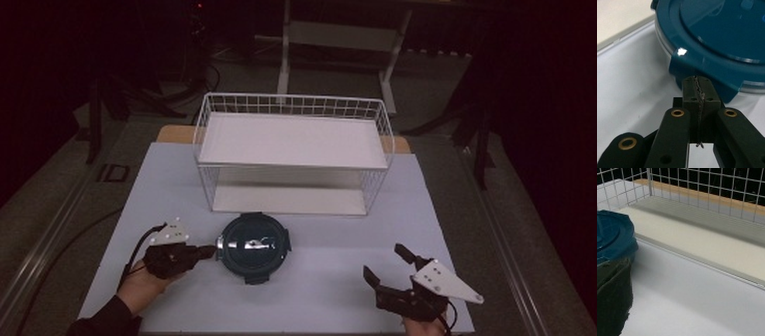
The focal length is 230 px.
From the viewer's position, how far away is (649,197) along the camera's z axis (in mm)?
557

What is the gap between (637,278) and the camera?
0.331 meters

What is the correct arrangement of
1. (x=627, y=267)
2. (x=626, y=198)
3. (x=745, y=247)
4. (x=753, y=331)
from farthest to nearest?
(x=626, y=198), (x=745, y=247), (x=753, y=331), (x=627, y=267)

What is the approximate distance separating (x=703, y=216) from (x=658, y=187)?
0.766 feet

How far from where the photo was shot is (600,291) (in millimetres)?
74

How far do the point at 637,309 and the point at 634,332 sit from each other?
0.034 meters

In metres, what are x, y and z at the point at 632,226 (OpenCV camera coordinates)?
(-0.065, -0.035, 0.318)

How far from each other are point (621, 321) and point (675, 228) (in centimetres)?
34.2

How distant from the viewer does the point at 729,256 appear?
0.343 m

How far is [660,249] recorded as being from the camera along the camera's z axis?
1.280 ft

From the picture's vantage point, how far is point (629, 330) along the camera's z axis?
25.5 cm

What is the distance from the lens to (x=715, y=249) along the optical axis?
1.184ft

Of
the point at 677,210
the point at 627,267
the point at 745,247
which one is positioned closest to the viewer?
the point at 627,267

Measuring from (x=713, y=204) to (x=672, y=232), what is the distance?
0.156 m

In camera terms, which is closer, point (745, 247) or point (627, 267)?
point (627, 267)

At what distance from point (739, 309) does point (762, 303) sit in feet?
0.107

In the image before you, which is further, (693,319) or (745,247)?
(745,247)

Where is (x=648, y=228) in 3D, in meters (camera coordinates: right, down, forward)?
(-0.059, -0.043, 0.425)

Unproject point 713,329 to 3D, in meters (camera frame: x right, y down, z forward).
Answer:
(0.037, 0.088, 0.251)

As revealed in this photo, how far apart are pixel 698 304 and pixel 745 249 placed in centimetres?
13.2

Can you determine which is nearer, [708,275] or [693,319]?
[693,319]

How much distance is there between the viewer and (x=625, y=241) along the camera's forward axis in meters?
0.285

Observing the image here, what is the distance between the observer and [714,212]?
47.5 cm
